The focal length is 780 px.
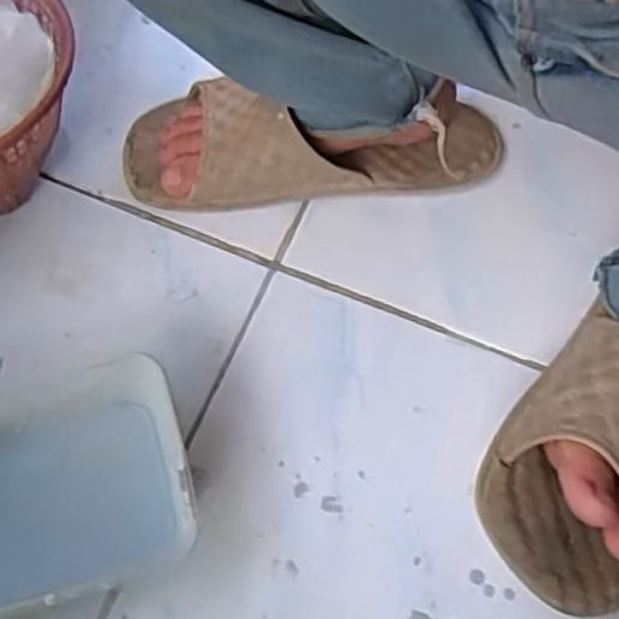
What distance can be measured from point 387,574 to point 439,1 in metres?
0.303

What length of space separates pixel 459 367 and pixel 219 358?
0.151 m

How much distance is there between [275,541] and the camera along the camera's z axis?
17.73 inches

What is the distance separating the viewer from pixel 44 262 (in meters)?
0.514

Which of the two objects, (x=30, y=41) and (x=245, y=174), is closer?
(x=30, y=41)

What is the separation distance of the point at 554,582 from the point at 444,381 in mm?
130

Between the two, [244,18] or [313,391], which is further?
[313,391]

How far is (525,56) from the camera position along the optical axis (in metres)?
0.362

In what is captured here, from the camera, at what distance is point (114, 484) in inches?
17.46

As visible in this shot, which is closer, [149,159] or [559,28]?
[559,28]

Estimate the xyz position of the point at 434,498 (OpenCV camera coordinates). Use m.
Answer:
(0.071, 0.108, 0.468)

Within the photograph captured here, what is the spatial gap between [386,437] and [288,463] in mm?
61

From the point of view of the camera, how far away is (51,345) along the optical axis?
48.8 cm

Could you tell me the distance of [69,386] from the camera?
476 mm

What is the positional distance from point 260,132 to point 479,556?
0.945 ft

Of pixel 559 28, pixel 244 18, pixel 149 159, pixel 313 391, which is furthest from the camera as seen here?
pixel 149 159

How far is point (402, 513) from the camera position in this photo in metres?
0.463

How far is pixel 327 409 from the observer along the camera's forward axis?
488 mm

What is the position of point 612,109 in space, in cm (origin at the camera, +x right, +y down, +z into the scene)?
(13.6, -9.1, 35.8)

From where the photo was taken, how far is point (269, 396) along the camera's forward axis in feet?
1.604

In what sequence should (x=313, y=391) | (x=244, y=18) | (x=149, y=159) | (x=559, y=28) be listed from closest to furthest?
(x=559, y=28), (x=244, y=18), (x=313, y=391), (x=149, y=159)

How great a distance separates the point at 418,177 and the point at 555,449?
0.221 m

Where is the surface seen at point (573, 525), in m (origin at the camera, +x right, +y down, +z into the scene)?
(0.138, 0.113, 0.437)
